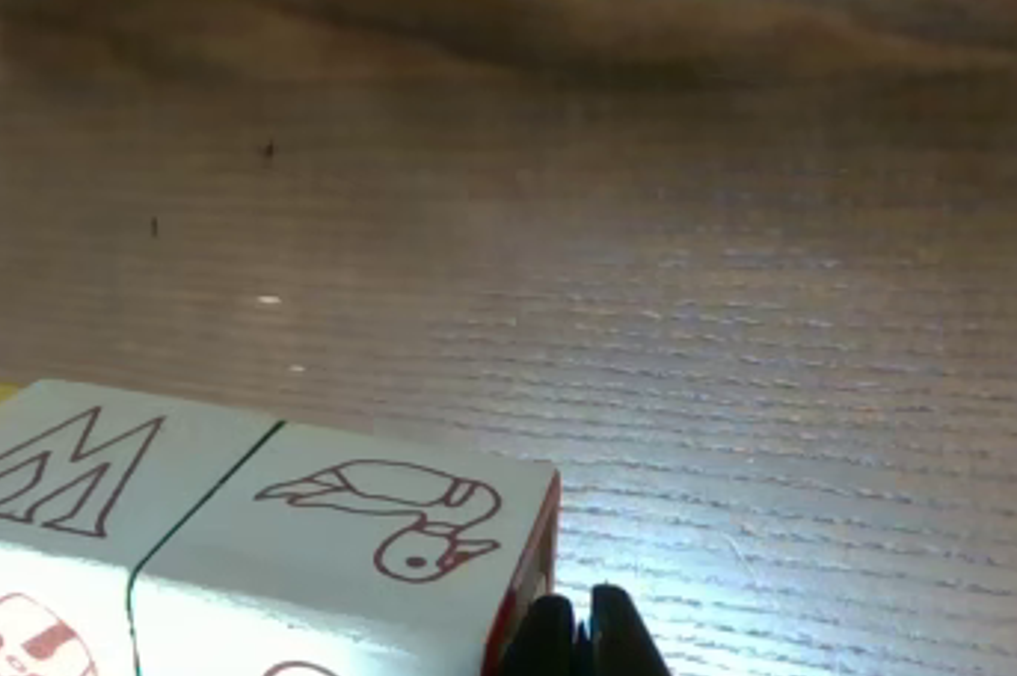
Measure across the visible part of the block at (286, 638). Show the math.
Actual size ~ 3.0 cm
Opposite edges: (134, 614), (488, 671)
Apparent size = sqrt((488 - 134)**2 + (671 - 614)**2) = 359 px
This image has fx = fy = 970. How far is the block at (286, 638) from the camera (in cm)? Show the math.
Depth = focal length * actual size / apparent size = 970 * 3.0 / 359 = 8.1 cm
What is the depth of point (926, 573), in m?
0.18
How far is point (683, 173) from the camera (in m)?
0.20
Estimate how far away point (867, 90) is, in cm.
18.3
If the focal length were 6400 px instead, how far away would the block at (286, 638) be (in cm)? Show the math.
Depth = focal length * actual size / apparent size = 6400 * 3.0 / 359 = 53.5 cm
